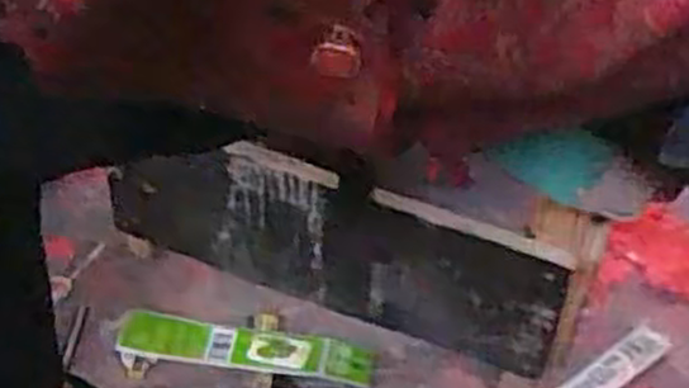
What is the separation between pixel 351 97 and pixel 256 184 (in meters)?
0.364

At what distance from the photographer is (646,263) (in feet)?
2.412

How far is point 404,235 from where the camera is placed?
1.870ft

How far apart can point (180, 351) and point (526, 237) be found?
0.867ft

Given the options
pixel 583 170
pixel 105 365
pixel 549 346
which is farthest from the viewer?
pixel 105 365

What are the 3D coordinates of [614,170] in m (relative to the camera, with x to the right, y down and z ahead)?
(0.128, -0.012, 0.477)

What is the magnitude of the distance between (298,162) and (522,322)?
161 millimetres

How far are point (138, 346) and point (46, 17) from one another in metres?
0.504

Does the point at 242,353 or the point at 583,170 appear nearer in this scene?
the point at 583,170

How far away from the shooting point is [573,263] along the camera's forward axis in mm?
540

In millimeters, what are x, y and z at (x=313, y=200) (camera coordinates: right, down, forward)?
(-19, 4, 583)

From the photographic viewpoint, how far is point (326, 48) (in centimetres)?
22.5

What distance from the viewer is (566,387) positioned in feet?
2.159

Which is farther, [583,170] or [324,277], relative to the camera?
[324,277]

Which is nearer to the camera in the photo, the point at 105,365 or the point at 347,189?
the point at 347,189

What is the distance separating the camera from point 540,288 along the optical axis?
0.553m

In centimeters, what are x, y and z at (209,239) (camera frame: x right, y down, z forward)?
(-9.2, 3.1, 65.5)

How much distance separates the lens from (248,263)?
0.658 meters

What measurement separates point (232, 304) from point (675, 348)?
0.308 metres

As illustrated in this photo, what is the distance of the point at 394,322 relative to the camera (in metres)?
0.631

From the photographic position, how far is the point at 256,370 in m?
0.662

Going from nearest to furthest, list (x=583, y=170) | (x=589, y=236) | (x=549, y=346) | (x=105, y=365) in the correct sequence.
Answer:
(x=583, y=170)
(x=589, y=236)
(x=549, y=346)
(x=105, y=365)
